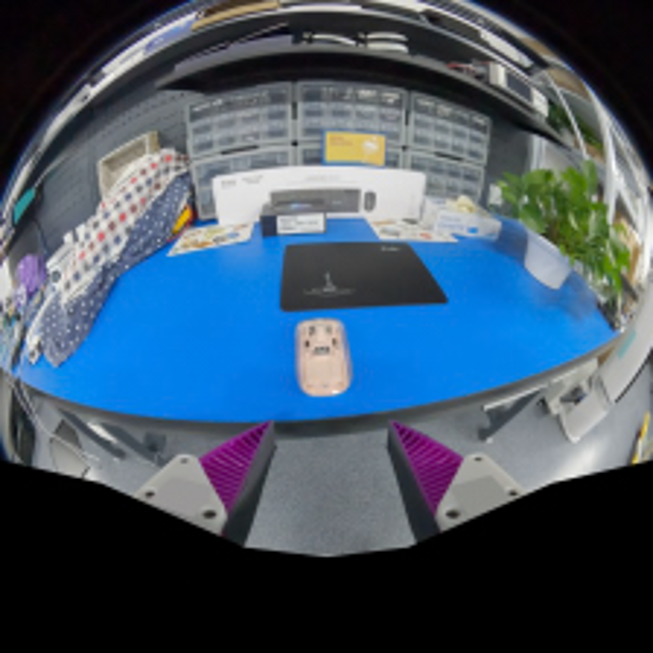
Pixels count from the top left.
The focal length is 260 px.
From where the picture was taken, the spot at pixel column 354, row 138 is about 19 inches away.
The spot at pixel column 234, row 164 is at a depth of 21 inches.
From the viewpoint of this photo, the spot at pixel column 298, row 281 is 16 inches away.
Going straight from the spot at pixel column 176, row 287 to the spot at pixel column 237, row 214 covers 11 inches.
